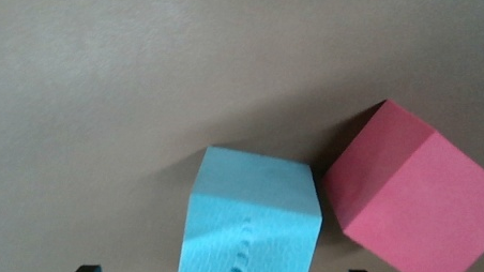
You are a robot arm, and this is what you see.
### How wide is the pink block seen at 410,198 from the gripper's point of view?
Around 8.1 cm

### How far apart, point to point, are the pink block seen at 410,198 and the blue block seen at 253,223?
Around 7.0 cm

